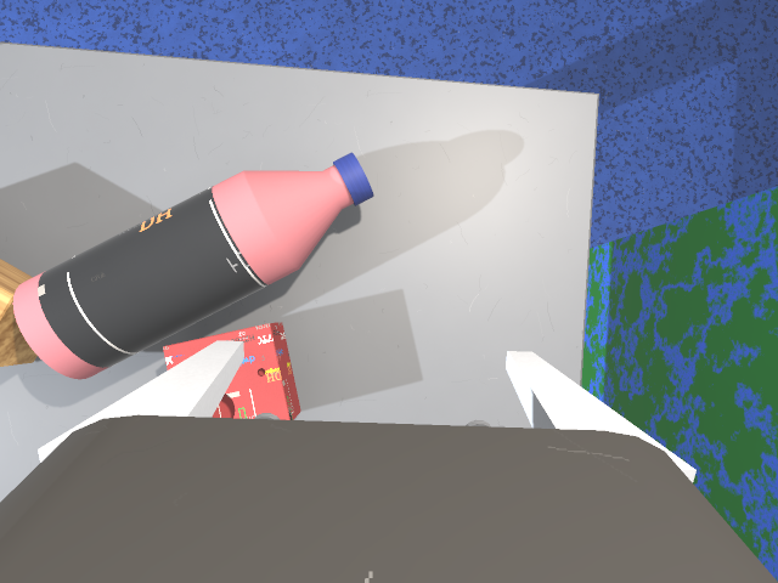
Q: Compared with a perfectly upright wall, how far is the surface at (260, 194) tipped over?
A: About 60 degrees
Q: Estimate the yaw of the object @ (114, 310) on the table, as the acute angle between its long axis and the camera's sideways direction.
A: About 28 degrees
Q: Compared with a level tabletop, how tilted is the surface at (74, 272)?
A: About 30 degrees
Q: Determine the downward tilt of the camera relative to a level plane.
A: About 87 degrees
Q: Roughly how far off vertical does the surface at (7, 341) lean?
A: About 0 degrees
